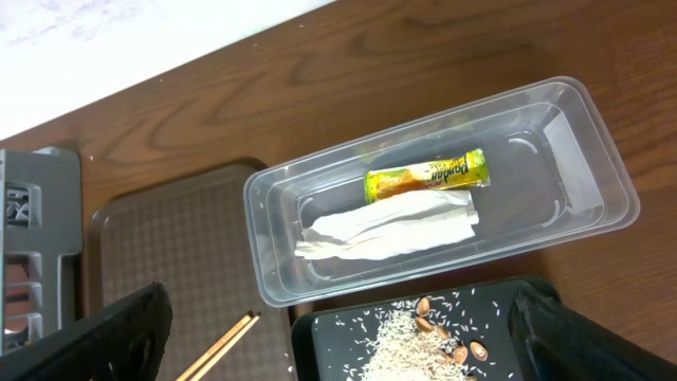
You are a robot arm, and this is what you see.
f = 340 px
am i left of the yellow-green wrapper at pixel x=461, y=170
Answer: yes
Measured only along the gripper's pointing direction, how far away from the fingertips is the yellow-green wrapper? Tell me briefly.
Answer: About 27cm.
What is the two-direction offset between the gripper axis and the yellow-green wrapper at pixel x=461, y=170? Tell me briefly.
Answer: It's 13cm right and 6cm down in the gripper's frame.
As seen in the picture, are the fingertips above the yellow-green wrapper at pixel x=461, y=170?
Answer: No.
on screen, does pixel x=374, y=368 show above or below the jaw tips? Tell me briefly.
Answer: In the frame, pixel x=374, y=368 is below the jaw tips.
